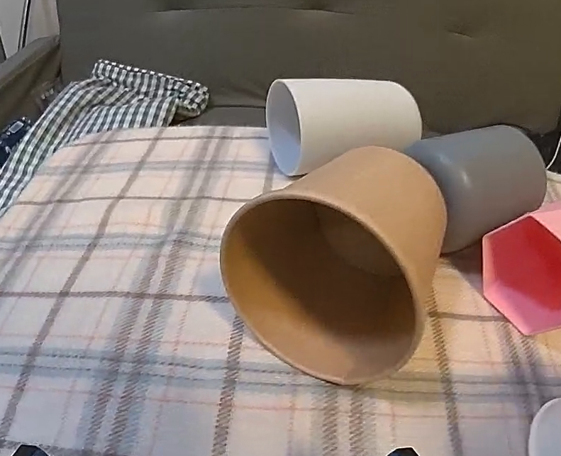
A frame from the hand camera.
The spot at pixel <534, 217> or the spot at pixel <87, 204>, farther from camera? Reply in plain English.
The spot at pixel <87, 204> sits farther back.
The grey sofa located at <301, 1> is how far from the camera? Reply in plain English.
Somewhere near 84.0cm.
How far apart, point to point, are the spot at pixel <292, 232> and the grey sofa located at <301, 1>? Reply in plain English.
roughly 78.8cm
